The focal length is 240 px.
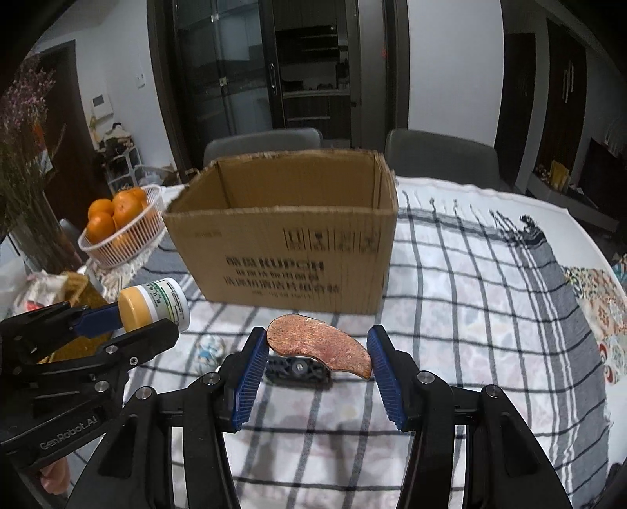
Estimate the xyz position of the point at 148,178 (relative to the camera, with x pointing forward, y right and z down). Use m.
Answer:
(1.331, -1.207, -0.652)

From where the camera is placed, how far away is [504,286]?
0.293m

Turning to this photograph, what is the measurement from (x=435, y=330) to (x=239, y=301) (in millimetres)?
248

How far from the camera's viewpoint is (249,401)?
0.079 metres

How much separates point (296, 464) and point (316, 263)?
7.76 inches

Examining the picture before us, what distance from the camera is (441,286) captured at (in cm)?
30.7

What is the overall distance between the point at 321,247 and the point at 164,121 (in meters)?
1.733

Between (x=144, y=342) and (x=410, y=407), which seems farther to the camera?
(x=144, y=342)

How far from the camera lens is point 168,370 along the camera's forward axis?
0.791 feet

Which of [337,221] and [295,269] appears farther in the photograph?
[295,269]

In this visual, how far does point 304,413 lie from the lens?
0.209m

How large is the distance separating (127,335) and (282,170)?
278 mm

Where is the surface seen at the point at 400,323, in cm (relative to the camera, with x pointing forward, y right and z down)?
(27.4, 10.1, 6.4)

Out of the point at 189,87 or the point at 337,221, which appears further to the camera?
the point at 189,87

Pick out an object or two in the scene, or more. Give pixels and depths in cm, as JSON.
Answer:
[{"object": "worktop", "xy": [489, 313], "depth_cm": 26.6}, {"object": "open cardboard box", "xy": [286, 234], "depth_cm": 20.4}]

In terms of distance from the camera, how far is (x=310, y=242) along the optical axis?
0.681ft

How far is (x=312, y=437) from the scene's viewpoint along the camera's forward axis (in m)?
0.191

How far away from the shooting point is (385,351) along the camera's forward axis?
0.092m
